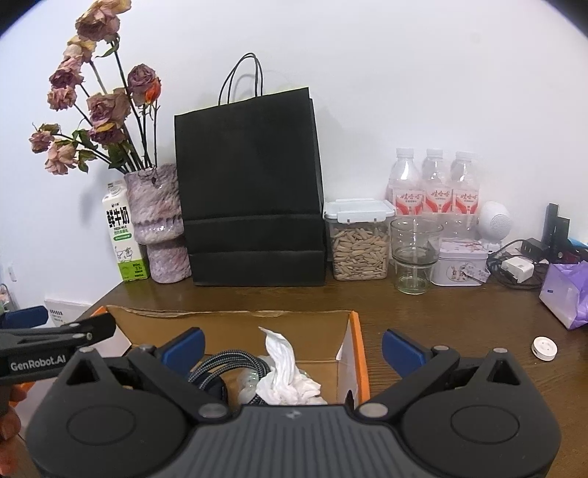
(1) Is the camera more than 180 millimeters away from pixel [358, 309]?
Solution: Yes.
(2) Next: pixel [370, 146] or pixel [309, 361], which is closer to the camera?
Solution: pixel [309, 361]
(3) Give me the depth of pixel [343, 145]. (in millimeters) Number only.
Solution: 479
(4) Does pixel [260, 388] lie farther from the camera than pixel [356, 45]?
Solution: No.
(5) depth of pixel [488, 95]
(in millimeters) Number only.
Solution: 372
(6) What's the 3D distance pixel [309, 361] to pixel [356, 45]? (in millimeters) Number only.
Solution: 547
